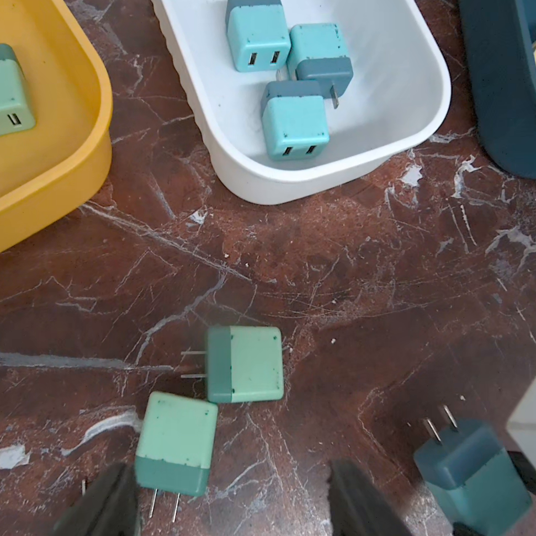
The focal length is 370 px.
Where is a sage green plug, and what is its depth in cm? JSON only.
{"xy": [173, 457], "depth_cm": 20.1}
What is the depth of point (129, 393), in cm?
23.1
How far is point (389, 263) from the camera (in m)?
0.275
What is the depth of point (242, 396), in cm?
21.4
